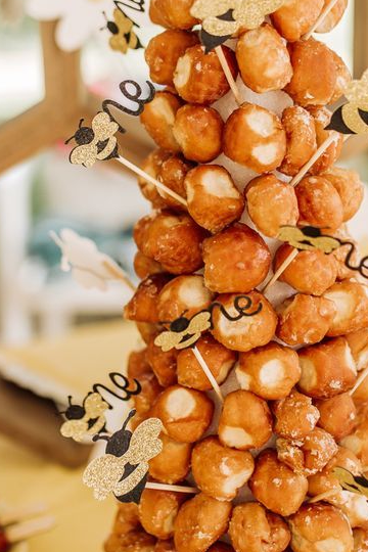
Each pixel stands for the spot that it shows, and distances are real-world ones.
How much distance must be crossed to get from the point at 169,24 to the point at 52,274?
206cm

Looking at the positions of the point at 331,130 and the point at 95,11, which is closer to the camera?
the point at 331,130

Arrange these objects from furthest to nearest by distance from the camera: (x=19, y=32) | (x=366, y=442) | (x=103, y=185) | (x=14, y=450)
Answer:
(x=19, y=32) > (x=103, y=185) > (x=14, y=450) > (x=366, y=442)

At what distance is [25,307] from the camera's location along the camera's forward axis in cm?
271

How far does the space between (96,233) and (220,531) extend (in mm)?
2088

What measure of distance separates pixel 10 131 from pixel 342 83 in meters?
0.49

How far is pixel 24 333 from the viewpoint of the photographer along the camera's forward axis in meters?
2.77

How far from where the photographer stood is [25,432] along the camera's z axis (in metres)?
1.20

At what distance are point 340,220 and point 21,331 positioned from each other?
209 cm

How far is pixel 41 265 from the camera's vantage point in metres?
2.85

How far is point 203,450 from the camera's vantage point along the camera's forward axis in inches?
30.5

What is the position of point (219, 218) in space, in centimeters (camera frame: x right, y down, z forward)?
(3, -4, 75)

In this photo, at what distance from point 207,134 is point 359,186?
0.43 feet

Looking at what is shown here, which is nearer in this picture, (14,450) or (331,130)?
(331,130)

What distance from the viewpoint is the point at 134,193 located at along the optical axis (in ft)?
8.97

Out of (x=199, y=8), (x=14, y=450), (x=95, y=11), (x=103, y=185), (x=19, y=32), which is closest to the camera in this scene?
(x=199, y=8)

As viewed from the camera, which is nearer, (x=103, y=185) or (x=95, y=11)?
(x=95, y=11)

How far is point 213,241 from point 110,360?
29.1 inches

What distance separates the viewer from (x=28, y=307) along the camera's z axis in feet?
8.86

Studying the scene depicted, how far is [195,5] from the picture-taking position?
672 millimetres

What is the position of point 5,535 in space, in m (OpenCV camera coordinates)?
(-0.17, 0.25, 1.01)

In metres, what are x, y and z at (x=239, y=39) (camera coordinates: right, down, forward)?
(0.04, -0.17, 0.72)

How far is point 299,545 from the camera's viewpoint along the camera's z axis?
78 cm
